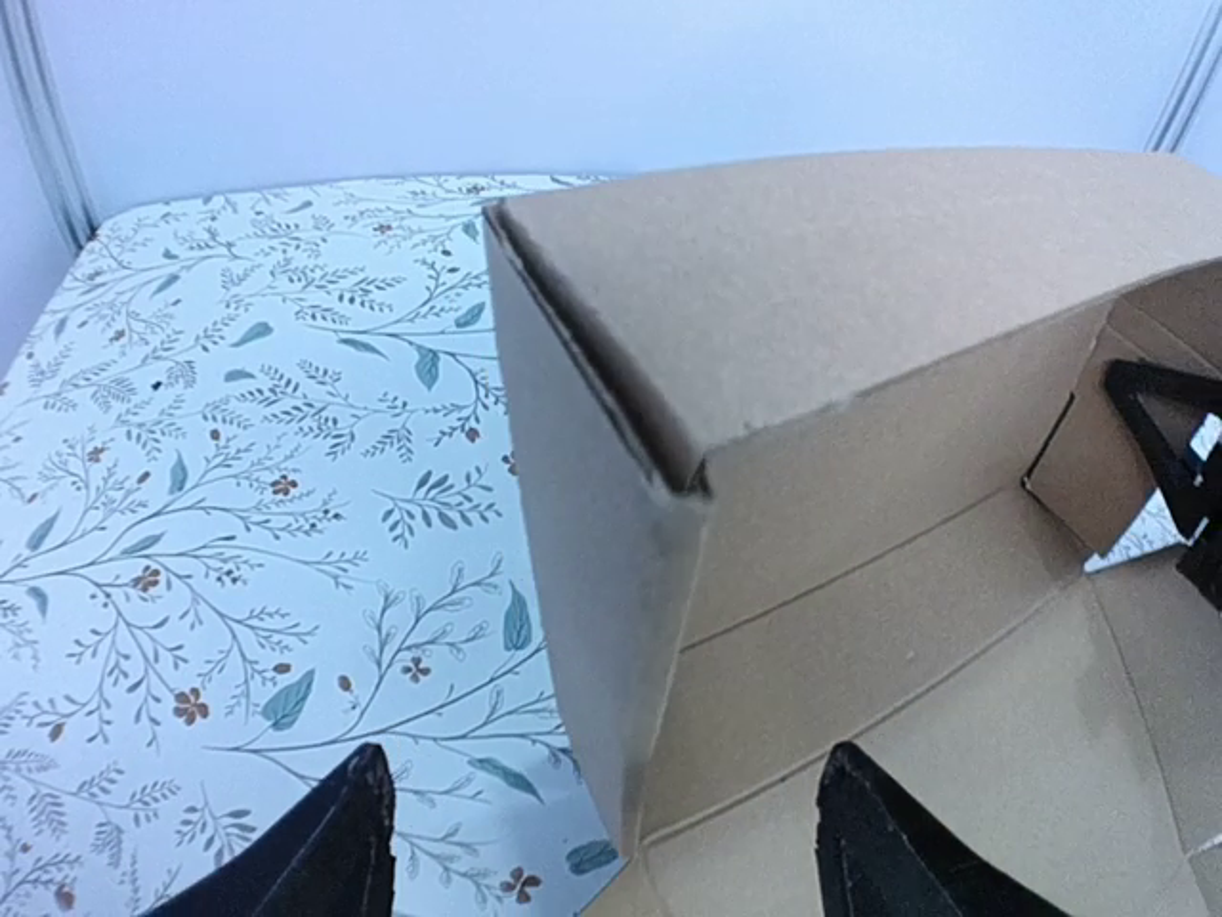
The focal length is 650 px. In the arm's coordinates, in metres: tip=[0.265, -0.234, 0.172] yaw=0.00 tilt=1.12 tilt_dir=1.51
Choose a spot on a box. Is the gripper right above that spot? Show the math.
Box: at (829, 459)
Going straight down, the gripper lands at: (551, 852)
Offset right in the picture ≈ 0.072 m
Offset up in the picture ≈ 0.100 m
Picture right, in the arm's axes = (cos(yaw), sin(yaw)) = (cos(0.00), sin(0.00)) = (1.000, 0.000)
Picture up, in the arm's axes = (-sin(yaw), cos(yaw)) = (0.000, 1.000)
Move = offset right × picture right + offset up × picture up = 0.072 × (1.000, 0.000) + 0.100 × (0.000, 1.000) = (0.072, 0.100) m
Target = tip + move = (0.265, -0.234) + (0.072, 0.100) = (0.337, -0.134) m
Distance to move = √(0.072² + 0.100²) = 0.123 m
Lined up (within 0.02 m)? 0.123 ≥ 0.02, so no
